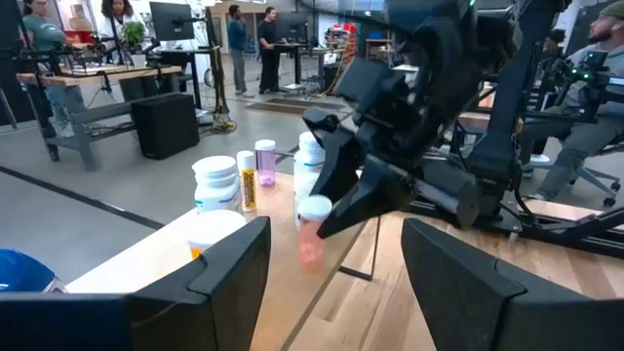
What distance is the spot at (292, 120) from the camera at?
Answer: About 478 centimeters.
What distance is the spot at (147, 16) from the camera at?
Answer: About 366 centimeters.
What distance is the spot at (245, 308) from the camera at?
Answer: About 8 centimeters.
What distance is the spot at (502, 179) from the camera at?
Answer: About 58 centimeters.
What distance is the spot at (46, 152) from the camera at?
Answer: About 352 centimeters.
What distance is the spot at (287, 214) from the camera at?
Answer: About 38 centimeters.
